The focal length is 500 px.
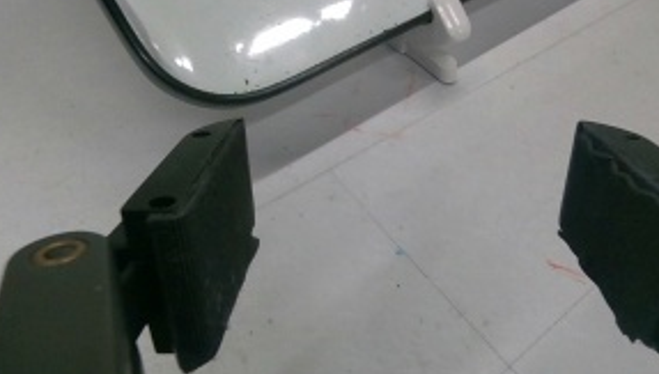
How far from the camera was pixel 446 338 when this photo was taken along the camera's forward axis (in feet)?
0.493

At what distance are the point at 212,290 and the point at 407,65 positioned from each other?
166mm

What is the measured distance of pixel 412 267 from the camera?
0.542 feet

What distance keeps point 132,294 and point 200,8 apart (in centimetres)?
11.0

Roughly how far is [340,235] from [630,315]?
102mm

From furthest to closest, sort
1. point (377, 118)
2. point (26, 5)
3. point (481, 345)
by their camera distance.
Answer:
point (26, 5) > point (377, 118) > point (481, 345)

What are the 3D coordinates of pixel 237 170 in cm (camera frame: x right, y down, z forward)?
(-1.9, -0.3, 10.7)

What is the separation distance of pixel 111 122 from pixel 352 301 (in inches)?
4.71

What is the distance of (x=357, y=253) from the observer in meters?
0.168

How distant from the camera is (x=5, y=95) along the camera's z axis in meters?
0.213

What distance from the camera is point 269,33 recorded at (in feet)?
0.565

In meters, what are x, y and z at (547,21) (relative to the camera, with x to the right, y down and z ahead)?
(0.112, -0.085, 0.248)

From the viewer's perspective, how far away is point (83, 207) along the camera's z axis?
0.591 ft

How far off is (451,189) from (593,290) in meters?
0.061

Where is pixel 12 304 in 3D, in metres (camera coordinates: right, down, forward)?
(-0.042, 0.016, 0.070)

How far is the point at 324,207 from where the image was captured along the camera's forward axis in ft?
0.590

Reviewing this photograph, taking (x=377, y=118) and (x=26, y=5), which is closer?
(x=377, y=118)

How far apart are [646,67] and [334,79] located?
152mm

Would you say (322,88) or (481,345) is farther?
(322,88)

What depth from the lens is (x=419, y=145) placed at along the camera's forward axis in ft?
0.648

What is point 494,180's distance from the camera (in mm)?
187

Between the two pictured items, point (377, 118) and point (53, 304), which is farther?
point (377, 118)

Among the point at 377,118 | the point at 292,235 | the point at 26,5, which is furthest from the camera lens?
the point at 26,5
